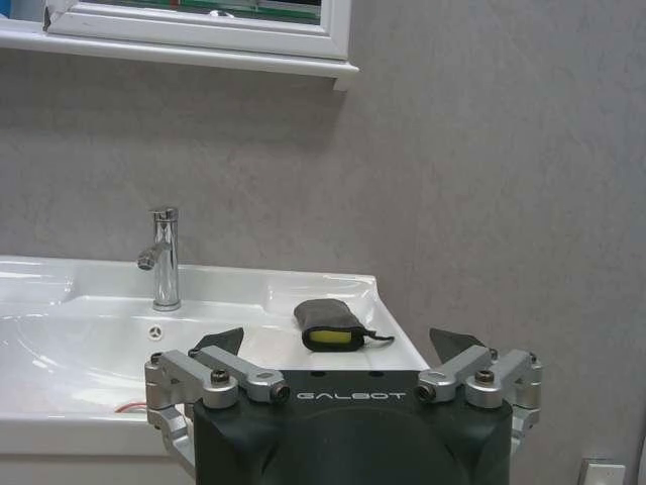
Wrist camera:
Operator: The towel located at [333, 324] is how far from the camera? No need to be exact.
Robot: ~61 cm
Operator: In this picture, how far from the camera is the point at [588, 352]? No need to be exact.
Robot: ~89 cm
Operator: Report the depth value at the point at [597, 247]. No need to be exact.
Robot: ~85 cm
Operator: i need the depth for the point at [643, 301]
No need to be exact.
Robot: ~88 cm
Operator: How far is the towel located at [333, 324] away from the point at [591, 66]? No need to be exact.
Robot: ~75 cm
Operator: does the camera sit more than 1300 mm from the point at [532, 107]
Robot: no
